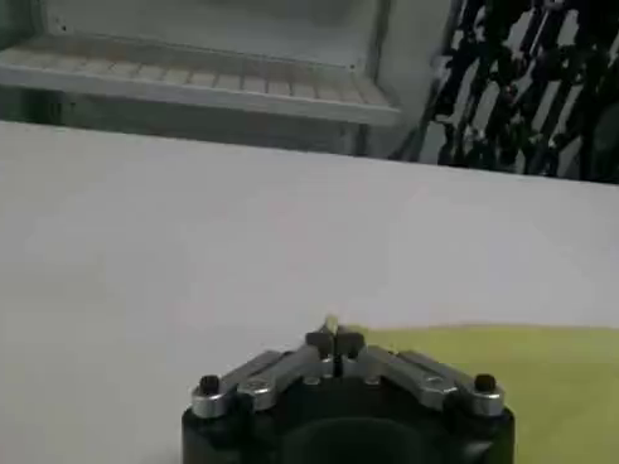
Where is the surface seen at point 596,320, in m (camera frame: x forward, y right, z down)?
(0.306, 0.213, 0.066)

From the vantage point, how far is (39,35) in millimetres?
1067

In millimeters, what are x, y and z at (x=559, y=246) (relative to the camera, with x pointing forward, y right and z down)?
(393, 237, 14)

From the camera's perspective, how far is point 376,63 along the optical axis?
1174 millimetres

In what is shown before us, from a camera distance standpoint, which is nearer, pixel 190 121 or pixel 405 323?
pixel 405 323

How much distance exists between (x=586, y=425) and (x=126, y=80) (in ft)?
3.031

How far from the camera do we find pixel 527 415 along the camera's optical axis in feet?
0.735

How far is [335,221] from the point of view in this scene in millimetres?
373

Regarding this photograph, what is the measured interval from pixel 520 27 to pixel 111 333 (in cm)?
109.0

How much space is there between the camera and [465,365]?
0.820 ft

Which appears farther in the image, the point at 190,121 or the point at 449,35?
the point at 190,121

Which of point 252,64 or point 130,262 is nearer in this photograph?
point 130,262

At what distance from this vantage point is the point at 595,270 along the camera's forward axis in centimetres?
36.7

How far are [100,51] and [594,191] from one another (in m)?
1.068

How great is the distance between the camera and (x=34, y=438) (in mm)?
178

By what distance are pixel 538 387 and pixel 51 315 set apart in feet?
0.938

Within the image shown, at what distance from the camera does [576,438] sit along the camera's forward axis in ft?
0.710

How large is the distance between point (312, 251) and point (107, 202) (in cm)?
17.5

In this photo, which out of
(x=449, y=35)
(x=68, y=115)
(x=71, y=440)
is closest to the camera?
(x=71, y=440)

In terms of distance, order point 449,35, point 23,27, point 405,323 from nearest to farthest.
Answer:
point 405,323 < point 449,35 < point 23,27

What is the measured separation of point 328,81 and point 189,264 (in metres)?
0.903

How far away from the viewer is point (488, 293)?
315 mm

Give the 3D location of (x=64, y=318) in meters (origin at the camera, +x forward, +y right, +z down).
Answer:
(0.235, -0.140, 0.049)
